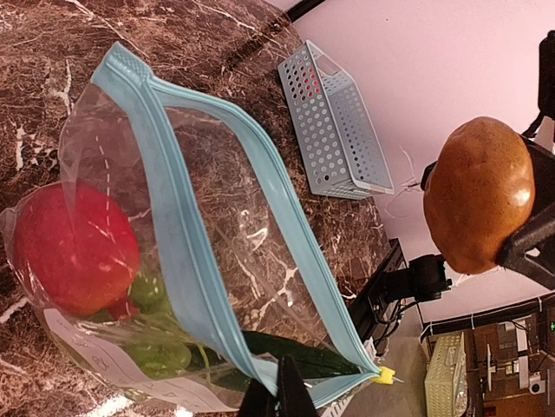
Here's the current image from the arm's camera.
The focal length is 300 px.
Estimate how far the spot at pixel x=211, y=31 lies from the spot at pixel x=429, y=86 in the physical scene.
53.3 cm
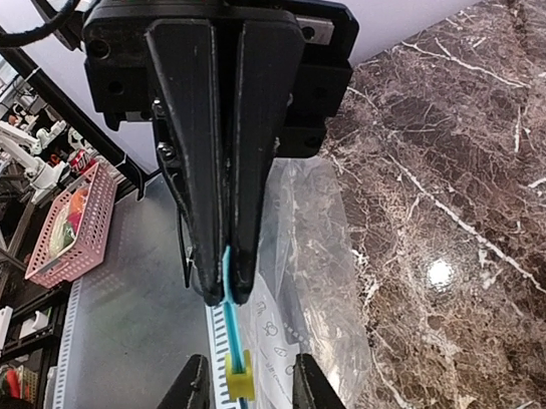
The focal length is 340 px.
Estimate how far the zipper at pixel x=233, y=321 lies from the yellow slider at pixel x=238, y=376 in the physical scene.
1.8 cm
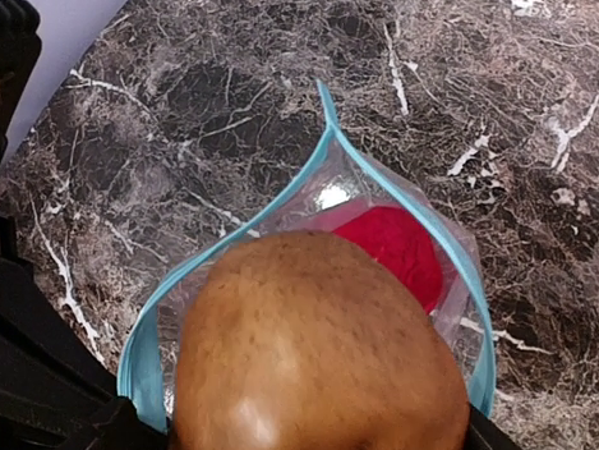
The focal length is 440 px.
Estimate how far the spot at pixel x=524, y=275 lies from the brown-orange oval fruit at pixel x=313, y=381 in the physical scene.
22.0 cm
